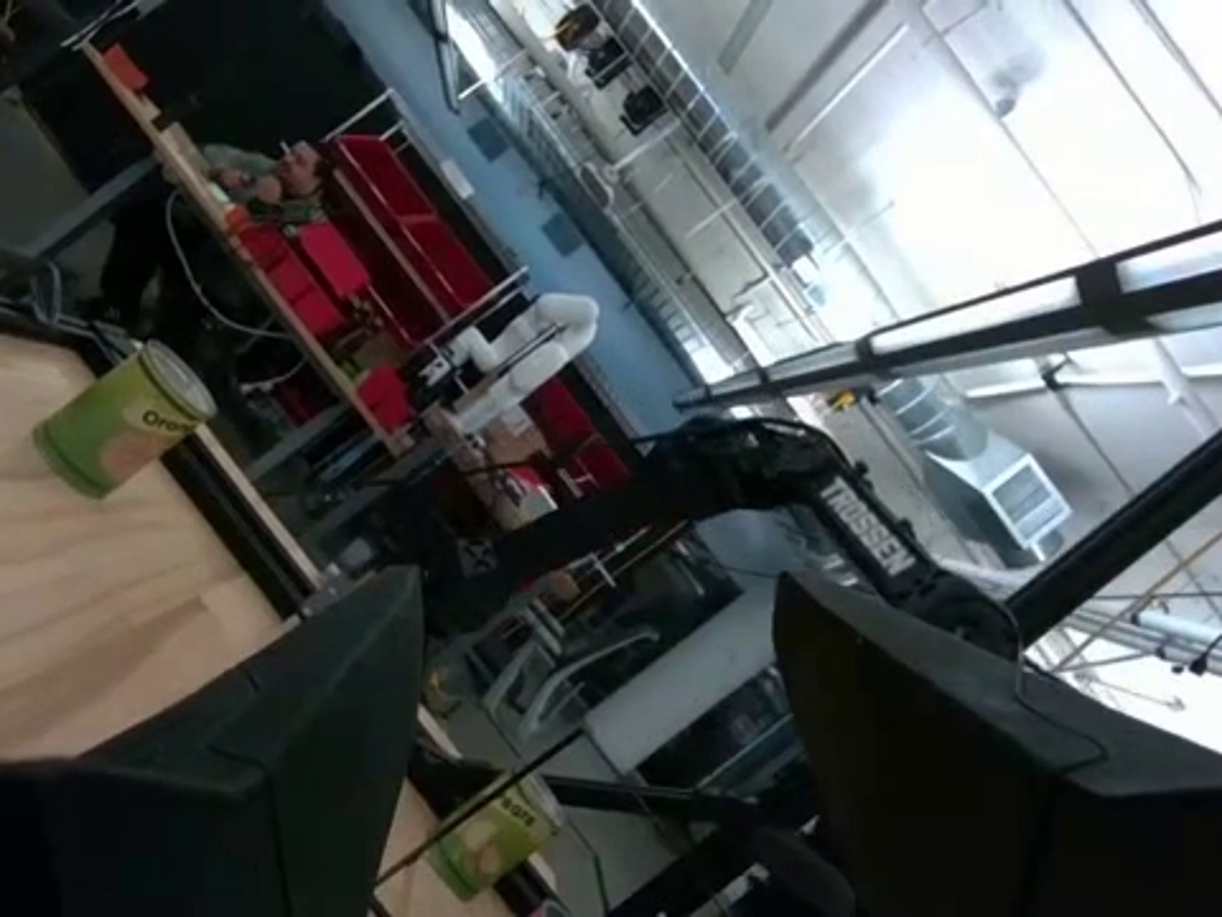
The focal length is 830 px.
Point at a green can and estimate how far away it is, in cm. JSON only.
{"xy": [141, 408], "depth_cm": 56.6}
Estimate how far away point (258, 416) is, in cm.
342.6
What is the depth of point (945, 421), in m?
3.53
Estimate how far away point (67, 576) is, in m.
0.48
